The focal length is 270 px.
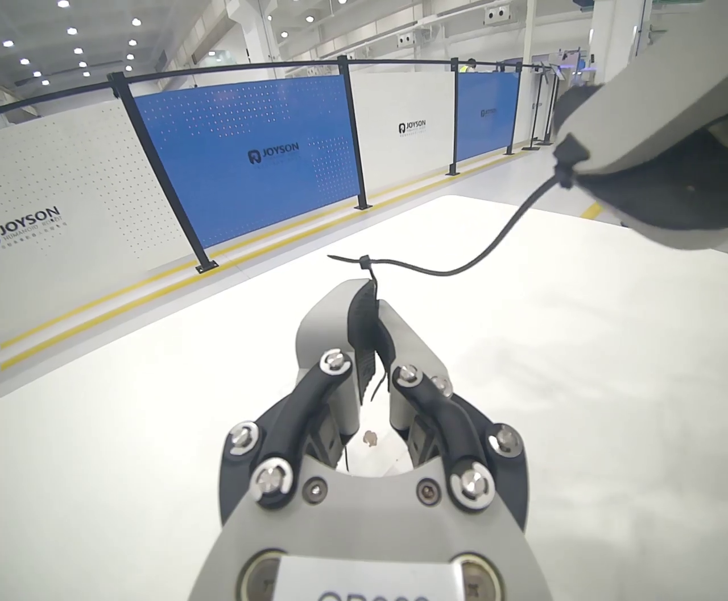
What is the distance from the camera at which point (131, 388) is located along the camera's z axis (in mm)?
298

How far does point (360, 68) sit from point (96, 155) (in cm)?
189.1

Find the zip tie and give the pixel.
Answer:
(454, 273)

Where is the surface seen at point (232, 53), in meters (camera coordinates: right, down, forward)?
(-1.828, -3.315, 3.416)

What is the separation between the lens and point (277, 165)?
73.31 inches

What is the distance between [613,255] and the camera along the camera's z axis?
0.386 metres

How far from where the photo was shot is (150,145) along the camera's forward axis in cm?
139.4

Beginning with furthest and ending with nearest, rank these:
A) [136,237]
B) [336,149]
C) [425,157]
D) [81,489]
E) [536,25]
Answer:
[536,25]
[425,157]
[336,149]
[136,237]
[81,489]

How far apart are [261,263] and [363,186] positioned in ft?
3.756

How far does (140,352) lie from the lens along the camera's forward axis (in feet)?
1.148

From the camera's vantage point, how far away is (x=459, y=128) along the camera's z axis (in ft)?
9.332

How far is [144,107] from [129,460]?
1856mm

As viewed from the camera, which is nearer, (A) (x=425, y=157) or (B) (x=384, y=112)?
(B) (x=384, y=112)

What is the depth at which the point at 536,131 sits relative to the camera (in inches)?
145.00

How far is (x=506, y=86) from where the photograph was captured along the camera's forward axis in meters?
3.003

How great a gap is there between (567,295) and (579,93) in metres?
0.326

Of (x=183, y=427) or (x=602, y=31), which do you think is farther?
(x=602, y=31)

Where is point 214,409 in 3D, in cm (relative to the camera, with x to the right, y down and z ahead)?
(-15.3, 10.8, 26.3)
